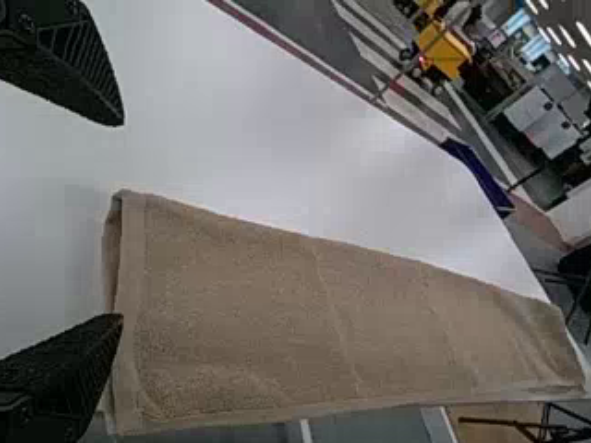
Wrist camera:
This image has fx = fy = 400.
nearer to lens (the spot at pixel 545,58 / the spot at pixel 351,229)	The spot at pixel 351,229.
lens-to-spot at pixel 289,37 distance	3.3 m.
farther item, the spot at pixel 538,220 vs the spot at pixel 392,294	The spot at pixel 538,220.
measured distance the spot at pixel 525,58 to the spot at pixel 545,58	0.3 m.
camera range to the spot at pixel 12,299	0.2 m.
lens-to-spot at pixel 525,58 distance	6.8 m.
